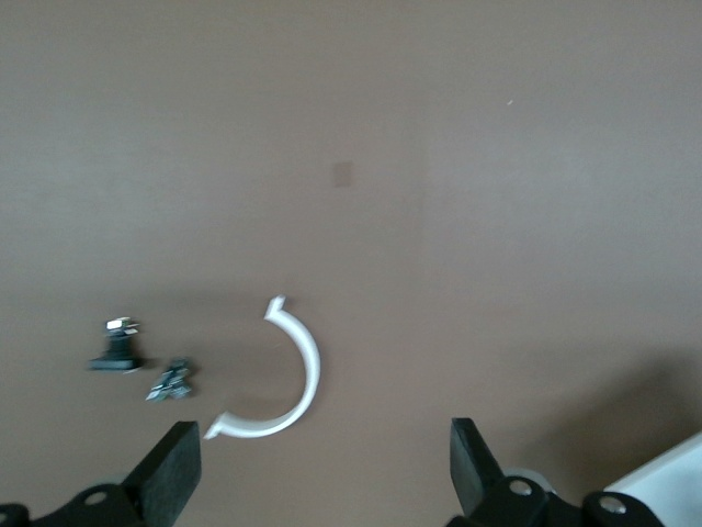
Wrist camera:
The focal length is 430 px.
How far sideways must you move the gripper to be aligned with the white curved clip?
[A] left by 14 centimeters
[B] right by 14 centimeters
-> [A]
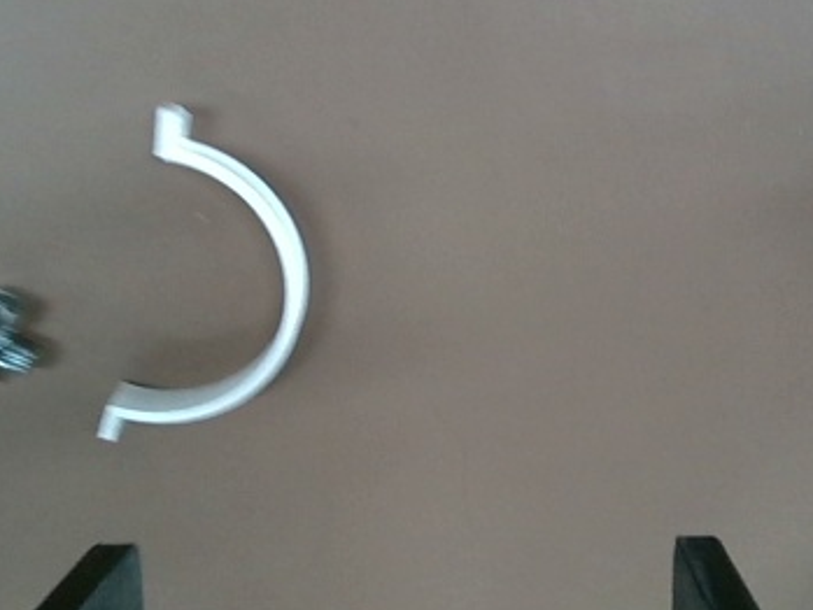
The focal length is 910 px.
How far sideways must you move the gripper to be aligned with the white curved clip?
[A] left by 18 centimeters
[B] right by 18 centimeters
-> [A]
